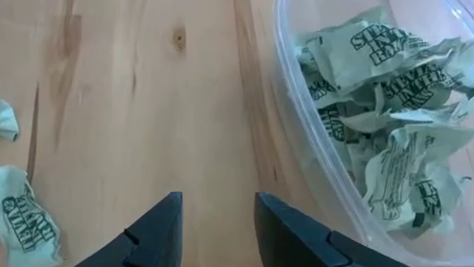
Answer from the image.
The alignment correction needed for the green-and-white packet located at (23,224) in the gripper frame is 9.2 cm left and 2.6 cm down.
Ignoring sideways offset, the green-and-white packet located at (23,224) is ahead of the fingertips along the gripper's axis by 3.0 cm.
Along where the gripper points, the separation between its tips and the container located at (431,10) is 13.3 cm.
Taken left-right from the claw, the container is located 14.8 cm right.
